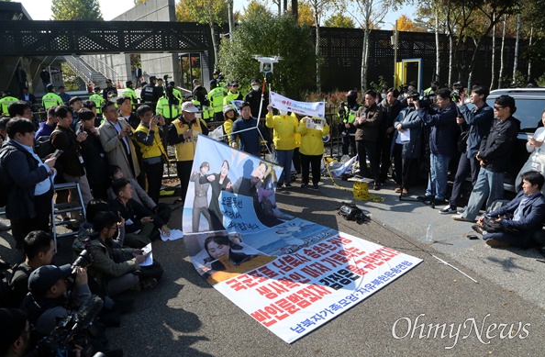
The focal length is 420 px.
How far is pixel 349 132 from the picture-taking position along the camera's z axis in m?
10.1

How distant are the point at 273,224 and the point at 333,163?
12.7ft

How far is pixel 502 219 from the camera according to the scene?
213 inches

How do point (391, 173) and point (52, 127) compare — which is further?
point (391, 173)

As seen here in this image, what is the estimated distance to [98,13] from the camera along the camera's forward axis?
6347 centimetres

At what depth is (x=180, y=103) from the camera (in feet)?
47.8

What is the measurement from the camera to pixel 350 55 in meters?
24.3

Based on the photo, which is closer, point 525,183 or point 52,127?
point 525,183

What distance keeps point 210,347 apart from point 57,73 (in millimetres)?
38617

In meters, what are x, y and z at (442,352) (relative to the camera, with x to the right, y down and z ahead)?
(1.42, 1.46, 3.47)

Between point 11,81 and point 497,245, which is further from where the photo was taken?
point 11,81

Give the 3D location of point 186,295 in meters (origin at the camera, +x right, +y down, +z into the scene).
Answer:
(-0.94, 1.28, 4.55)

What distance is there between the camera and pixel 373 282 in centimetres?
463

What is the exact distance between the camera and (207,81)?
21961 mm

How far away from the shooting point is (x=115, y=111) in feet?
21.0

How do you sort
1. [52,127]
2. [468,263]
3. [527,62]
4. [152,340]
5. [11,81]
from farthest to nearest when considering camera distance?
1. [527,62]
2. [11,81]
3. [52,127]
4. [468,263]
5. [152,340]

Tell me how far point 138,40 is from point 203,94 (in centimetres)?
746

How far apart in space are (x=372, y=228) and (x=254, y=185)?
1919 mm

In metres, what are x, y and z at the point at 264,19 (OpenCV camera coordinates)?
(-0.29, -5.82, 15.23)

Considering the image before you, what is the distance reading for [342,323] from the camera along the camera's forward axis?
12.9 feet

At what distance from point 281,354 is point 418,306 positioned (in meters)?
1.55

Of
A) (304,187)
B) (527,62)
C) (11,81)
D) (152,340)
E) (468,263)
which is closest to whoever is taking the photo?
(152,340)

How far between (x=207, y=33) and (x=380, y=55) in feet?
35.0
